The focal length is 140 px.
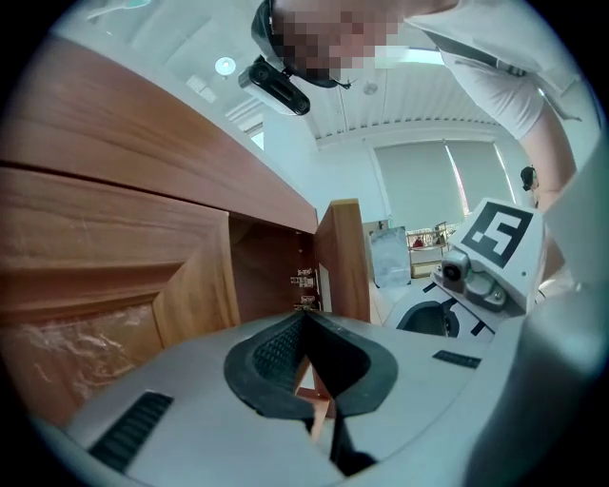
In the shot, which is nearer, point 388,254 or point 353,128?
point 388,254

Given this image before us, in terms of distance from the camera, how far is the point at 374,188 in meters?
2.688

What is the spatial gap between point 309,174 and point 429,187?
2702 millimetres

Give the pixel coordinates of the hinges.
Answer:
[304,281]

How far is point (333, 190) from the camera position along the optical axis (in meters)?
2.943

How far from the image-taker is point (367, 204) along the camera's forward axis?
8.944ft

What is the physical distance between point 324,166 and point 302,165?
0.530 metres

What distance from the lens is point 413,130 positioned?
7.452 feet

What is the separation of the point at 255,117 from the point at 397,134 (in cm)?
434.8

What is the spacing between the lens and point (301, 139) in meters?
3.195

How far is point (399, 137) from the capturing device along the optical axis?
2.512 meters

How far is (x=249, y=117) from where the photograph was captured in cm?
384.1

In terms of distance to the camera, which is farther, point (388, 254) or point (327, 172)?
point (327, 172)

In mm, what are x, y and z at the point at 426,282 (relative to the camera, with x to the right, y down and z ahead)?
(1882, 640, 1779)

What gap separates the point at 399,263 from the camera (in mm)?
1985

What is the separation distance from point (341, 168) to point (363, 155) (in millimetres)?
586

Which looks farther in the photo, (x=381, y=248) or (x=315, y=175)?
(x=315, y=175)

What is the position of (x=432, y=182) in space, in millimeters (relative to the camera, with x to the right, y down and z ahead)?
(2802, -1284, 2405)
